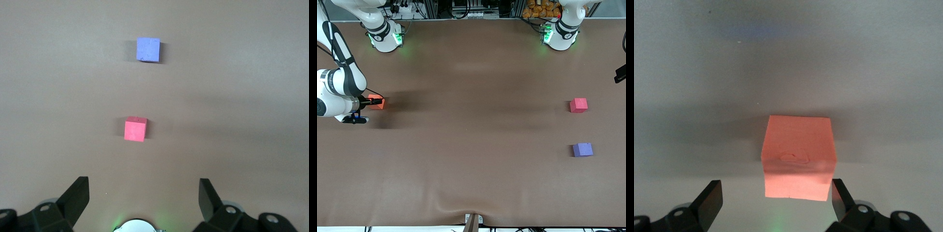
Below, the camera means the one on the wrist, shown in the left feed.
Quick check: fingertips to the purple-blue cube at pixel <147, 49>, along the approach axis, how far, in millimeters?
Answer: 362 millimeters.
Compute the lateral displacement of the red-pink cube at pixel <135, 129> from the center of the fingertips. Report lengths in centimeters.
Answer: 5.2 centimeters left.
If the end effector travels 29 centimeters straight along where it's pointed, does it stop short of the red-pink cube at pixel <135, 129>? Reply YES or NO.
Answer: YES.
